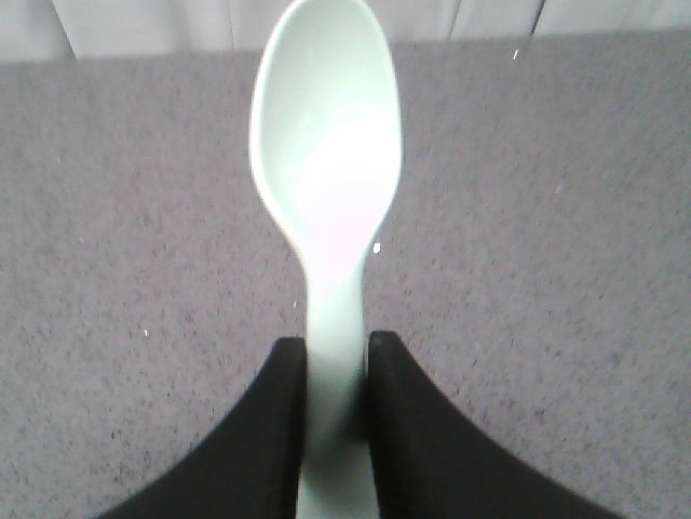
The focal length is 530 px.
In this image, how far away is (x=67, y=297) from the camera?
1.326ft

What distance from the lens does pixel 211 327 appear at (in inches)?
15.60

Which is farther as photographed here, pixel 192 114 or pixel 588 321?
pixel 192 114

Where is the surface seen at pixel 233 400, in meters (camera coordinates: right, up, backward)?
(-0.071, -0.115, -0.378)

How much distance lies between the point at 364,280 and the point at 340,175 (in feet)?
1.07

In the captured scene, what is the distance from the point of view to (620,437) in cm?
35.7

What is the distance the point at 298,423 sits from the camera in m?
0.09

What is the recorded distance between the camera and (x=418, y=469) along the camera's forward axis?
0.07 metres

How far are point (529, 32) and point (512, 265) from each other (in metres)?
0.32

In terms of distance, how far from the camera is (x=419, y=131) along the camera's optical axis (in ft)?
1.71

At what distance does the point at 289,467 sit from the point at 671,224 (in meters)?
0.48

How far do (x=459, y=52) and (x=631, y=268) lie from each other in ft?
0.98

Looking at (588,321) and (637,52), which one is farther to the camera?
(637,52)

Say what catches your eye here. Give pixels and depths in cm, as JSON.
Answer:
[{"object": "curtain", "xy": [139, 22], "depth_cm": 53.5}, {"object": "grey speckled worktop", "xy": [561, 215], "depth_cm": 45.7}, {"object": "spoon", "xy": [329, 141], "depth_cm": 11.7}]

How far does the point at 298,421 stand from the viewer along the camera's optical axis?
86 millimetres

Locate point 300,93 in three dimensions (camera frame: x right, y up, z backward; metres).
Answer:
(-0.010, 0.042, -0.153)

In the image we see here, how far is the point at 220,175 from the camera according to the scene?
0.47 meters

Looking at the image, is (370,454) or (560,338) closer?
(370,454)
